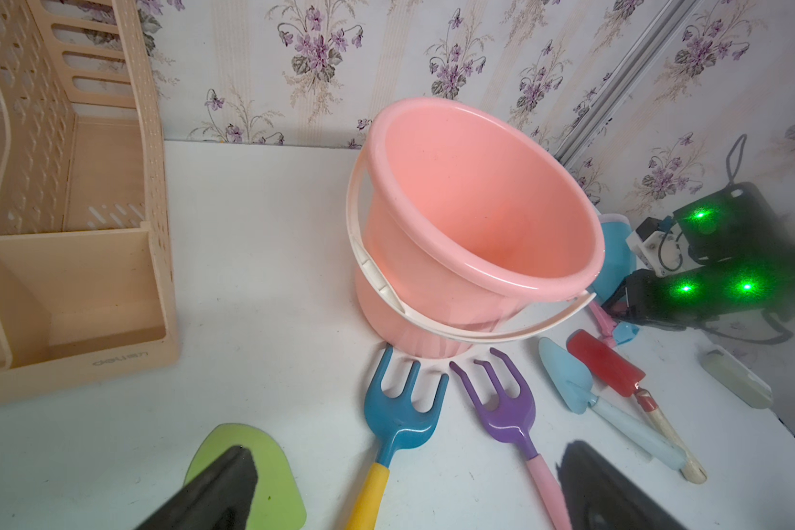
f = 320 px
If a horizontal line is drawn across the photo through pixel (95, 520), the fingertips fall above it.
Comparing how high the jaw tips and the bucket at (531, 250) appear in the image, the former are lower.
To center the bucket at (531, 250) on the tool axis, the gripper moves 0.13 m right and 0.04 m down.
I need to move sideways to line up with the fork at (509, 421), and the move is 0.10 m right.
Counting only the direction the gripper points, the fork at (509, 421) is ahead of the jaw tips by 0.17 m.
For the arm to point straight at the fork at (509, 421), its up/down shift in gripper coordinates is 0.19 m down.
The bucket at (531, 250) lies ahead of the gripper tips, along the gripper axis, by 0.25 m.
